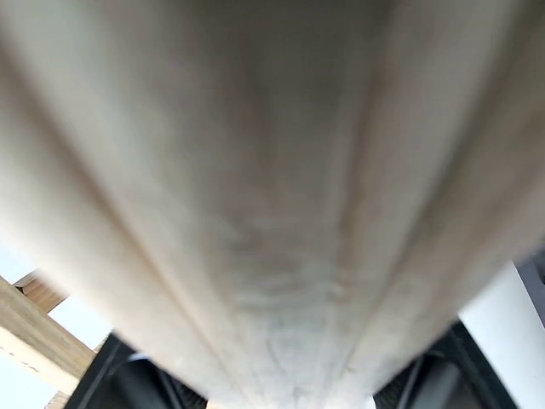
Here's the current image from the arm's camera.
1. Quick one: depth of point (323, 148)?
a. 3.7 cm
b. 8.3 cm
c. 2.5 cm
d. 5.6 cm
a
2. Quick one: depth of point (125, 24)?
a. 7.6 cm
b. 16.5 cm
c. 3.5 cm
c
3. Quick one: depth of point (223, 20)?
a. 5.6 cm
b. 3.4 cm
b
4. Quick one: depth of point (455, 55)?
a. 15.7 cm
b. 7.4 cm
c. 3.5 cm
d. 33.1 cm
c
5. Quick one: depth of point (160, 305)?
a. 2.9 cm
b. 4.7 cm
b
6. Quick one: depth of point (481, 210)?
a. 1.8 cm
b. 2.7 cm
c. 6.4 cm
d. 4.2 cm
d
7. Taking depth into account, what's the distance between point (27, 97) and point (160, 305)?
a. 2.5 cm
b. 3.9 cm
c. 9.3 cm
d. 6.0 cm
b
8. Using depth, how far is point (455, 55) from point (323, 148) (cm)?
2.2 cm
